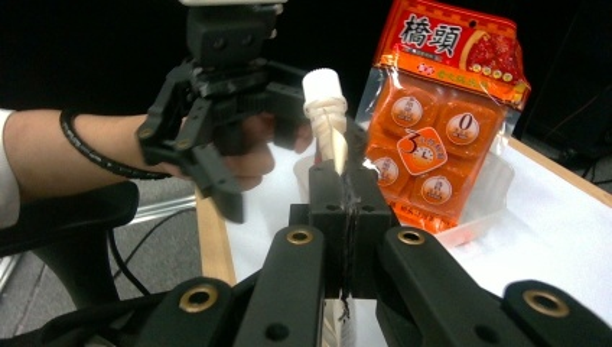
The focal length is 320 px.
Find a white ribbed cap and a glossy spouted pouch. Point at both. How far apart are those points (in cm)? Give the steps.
White ribbed cap: pixel (319, 83), depth ≈ 13.4 cm
Glossy spouted pouch: pixel (445, 99), depth ≈ 37.3 cm
Difference in the image plane ≈ 16.8 cm
Depth difference = 37.3 - 13.4 = 23.9 cm
Distance = √(difference in the image plane² + depth difference²) = √(16.8² + 23.9²) = 29.2 cm
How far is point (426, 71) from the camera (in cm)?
37.6
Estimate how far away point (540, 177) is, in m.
0.481
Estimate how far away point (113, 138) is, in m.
0.306
